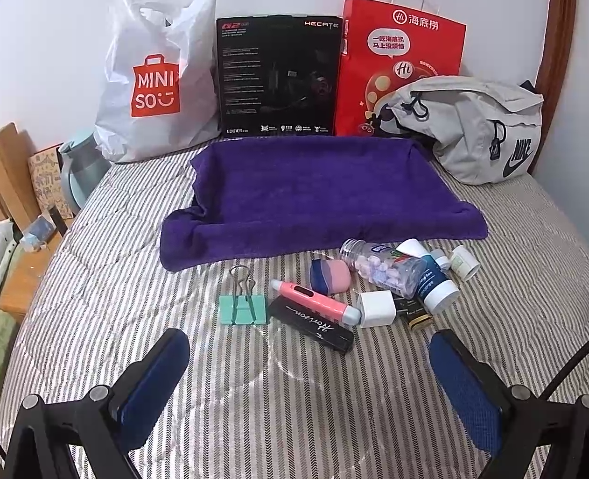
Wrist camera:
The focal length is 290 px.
Out of pixel (324, 355) and pixel (404, 52), closest to the camera is pixel (324, 355).
Pixel (329, 250) and pixel (127, 144) sit about 40.2cm from each other.
The distance between the lens and pixel (245, 121) is 49.7cm.
In this photo, of pixel (127, 144) and pixel (312, 352), the one closer to the camera is pixel (312, 352).
Pixel (421, 448) has a depth from the camera of 16.0cm.
